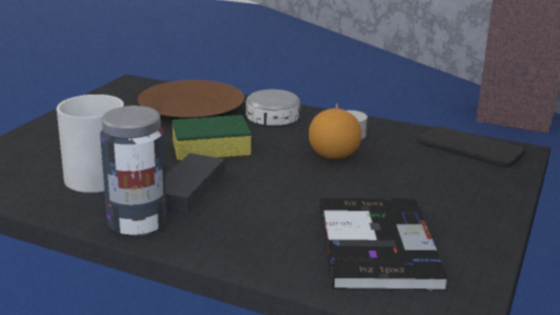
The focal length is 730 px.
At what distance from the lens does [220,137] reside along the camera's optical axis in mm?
1024

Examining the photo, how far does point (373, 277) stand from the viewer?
753 mm

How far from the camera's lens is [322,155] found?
1.03 meters

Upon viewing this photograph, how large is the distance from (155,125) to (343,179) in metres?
0.30

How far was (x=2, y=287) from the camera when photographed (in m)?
2.32

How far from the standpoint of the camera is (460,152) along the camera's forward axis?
106.1 cm

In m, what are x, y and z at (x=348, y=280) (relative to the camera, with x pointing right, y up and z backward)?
(0.069, -0.126, -0.756)

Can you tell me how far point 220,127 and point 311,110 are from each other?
22.3 cm

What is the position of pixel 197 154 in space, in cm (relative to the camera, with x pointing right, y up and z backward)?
(-11.3, 0.4, -99.3)

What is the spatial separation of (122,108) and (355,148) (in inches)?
13.62

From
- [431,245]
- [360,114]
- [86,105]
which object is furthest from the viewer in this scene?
[360,114]

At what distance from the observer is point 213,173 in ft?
3.13

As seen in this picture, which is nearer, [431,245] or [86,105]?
[431,245]

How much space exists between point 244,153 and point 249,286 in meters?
0.32

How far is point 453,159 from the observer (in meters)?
1.05

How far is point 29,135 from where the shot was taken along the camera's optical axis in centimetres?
109.4

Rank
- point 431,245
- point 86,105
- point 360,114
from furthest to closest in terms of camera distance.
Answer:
1. point 360,114
2. point 86,105
3. point 431,245

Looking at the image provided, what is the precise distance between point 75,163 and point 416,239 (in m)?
0.43

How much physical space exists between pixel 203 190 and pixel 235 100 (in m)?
0.31

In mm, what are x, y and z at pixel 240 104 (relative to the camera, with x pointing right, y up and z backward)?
(-64, 86, -1181)

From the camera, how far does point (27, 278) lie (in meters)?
2.36
